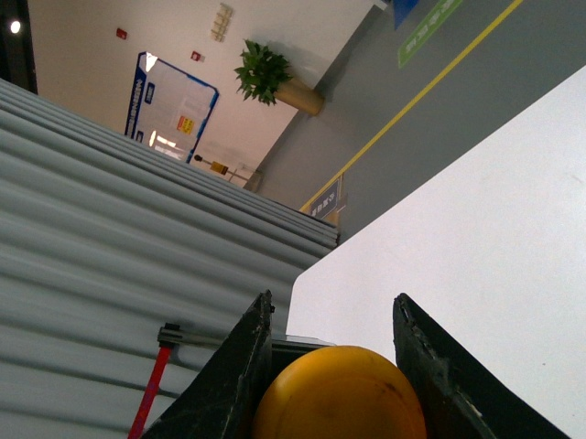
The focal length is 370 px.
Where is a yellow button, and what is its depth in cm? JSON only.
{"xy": [341, 395], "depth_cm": 7.1}
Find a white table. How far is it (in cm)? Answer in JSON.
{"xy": [475, 239], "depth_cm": 42.8}
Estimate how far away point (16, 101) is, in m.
1.749
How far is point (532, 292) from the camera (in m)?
0.342
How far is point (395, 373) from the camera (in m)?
0.076
